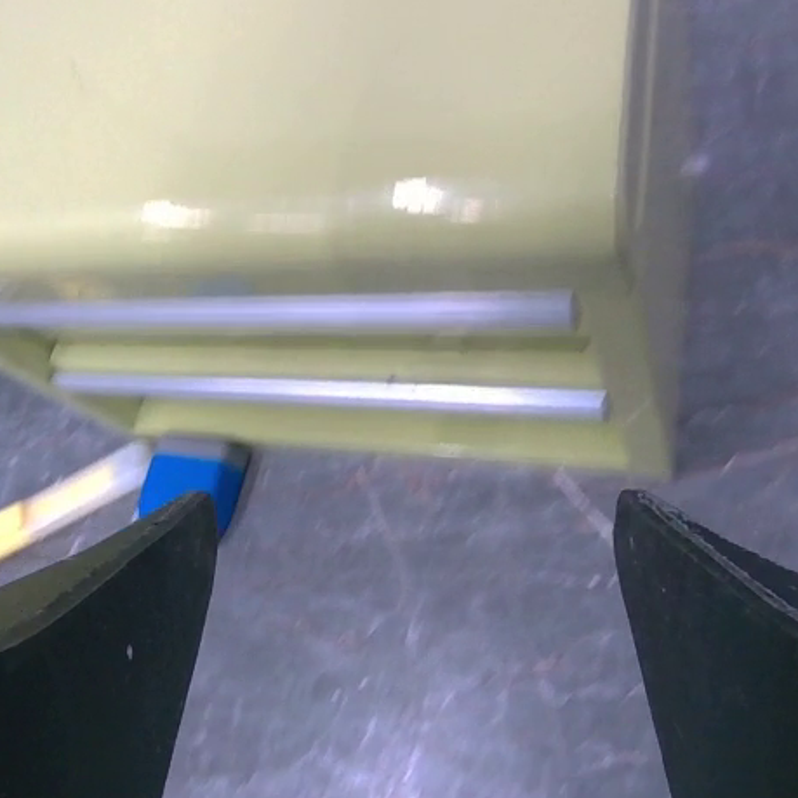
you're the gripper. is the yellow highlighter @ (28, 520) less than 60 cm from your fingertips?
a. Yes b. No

a. Yes

